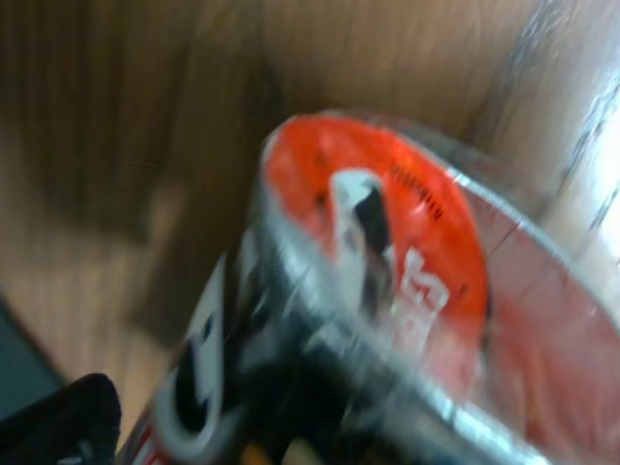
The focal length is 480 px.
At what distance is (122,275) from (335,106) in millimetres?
81

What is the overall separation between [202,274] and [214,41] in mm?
60

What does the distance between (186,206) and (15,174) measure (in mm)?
50

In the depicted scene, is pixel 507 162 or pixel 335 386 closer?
pixel 335 386

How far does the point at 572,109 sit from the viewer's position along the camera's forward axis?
89 millimetres

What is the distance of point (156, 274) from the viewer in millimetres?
137

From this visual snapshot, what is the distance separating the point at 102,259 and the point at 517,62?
0.118 m

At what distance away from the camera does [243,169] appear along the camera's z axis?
114mm

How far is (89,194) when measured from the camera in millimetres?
130

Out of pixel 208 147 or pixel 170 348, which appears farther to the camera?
pixel 170 348

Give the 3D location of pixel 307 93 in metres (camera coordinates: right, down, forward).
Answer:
(0.000, -0.030, 0.102)

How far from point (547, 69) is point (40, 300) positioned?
154 millimetres

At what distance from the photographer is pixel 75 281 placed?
146mm

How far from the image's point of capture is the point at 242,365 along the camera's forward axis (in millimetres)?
72

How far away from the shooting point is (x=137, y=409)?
0.167 m

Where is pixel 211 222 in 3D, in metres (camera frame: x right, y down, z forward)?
(-0.025, -0.002, 0.124)

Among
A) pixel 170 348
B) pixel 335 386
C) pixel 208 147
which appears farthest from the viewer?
pixel 170 348

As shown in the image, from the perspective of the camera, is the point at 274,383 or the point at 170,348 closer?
the point at 274,383

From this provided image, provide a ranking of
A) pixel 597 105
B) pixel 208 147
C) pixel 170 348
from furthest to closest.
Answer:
pixel 170 348, pixel 208 147, pixel 597 105

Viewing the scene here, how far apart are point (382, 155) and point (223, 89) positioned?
0.136 ft

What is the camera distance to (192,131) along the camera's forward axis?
0.113 m

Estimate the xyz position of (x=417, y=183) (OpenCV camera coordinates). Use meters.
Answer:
(0.020, -0.009, 0.086)

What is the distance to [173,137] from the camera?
0.115m
